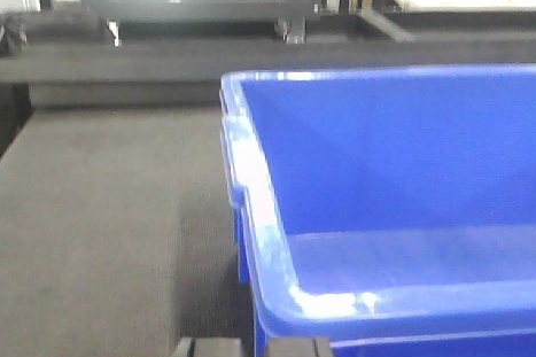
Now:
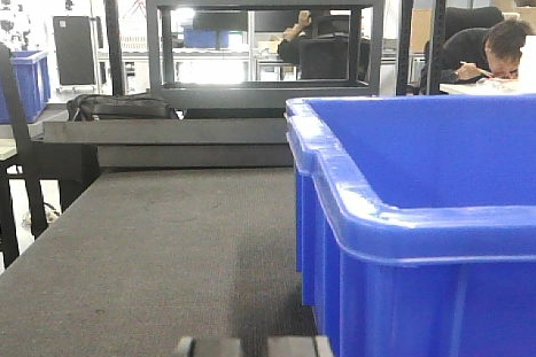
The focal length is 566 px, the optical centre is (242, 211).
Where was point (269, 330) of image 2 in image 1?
[209, 306]
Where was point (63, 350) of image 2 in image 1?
[15, 337]
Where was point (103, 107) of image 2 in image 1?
[31, 25]
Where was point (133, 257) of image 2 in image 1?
[76, 222]
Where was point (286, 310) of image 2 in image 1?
[225, 282]
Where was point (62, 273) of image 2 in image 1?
[5, 244]
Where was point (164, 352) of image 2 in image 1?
[112, 335]
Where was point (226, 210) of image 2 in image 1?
[167, 161]
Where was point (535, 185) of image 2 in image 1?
[454, 159]
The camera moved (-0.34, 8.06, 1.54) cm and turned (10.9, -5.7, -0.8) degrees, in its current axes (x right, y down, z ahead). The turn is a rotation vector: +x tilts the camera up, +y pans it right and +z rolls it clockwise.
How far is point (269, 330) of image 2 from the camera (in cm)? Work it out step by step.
Same point in image 1: (209, 306)
Lens distortion: small
Without the rotation = (209, 306) rotated by (-10.9, 5.7, 0.8) degrees = (263, 422)
Shift in y = 422 − 330 = 92 px
Pixels from centre = 422 − 211 = 211 px
Depth = (focal length × move down − pixels from centre × move ahead) ÷ shift = (566 × 8.06 − 211 × 1.54) ÷ 92 = (4561.96 − 324.94) ÷ 92 = 4237.02 ÷ 92 = 46.1 cm
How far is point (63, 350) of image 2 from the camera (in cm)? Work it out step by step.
Same point in image 1: (15, 337)
Lens distortion: small
Without the rotation = (15, 337) rotated by (-10.9, 5.7, 0.8) degrees = (64, 447)
Shift in y = 447 − 350 = 97 px
Pixels from centre = 447 − 211 = 236 px
Depth = (focal length × move down − pixels from centre × move ahead) ÷ shift = (566 × 8.06 − 236 × 1.54) ÷ 97 = (4561.96 − 363.44) ÷ 97 = 4198.52 ÷ 97 = 43.3 cm
